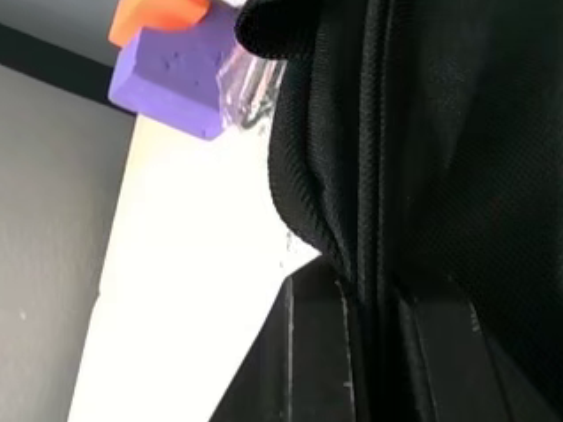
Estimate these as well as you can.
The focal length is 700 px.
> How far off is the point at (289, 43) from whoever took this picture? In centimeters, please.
10.5 centimeters
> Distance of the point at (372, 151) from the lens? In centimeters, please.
8.4 centimeters
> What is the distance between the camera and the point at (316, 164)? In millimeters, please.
95 millimeters
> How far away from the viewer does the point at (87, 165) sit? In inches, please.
33.6 inches
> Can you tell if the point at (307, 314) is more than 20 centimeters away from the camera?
no
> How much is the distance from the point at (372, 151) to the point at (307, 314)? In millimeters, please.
21 millimeters
